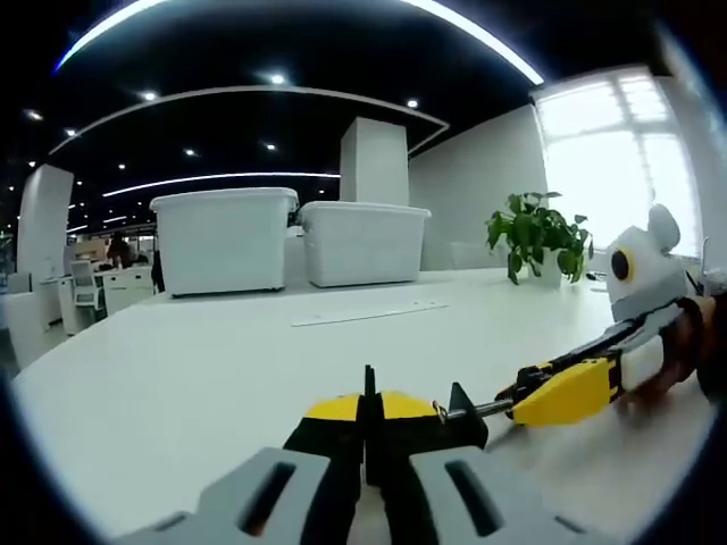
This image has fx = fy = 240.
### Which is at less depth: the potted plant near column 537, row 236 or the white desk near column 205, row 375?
The closer one is the white desk.

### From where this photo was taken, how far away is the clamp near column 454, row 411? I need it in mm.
That's 104 millimeters.

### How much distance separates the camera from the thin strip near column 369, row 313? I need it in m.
Close to 0.409 meters.

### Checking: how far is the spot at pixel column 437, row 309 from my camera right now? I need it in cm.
About 43.4 centimeters from the camera.

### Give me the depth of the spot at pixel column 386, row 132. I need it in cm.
That's 282.6 centimeters.

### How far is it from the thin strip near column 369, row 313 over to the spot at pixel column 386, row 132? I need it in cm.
The distance is about 315.9 centimeters.

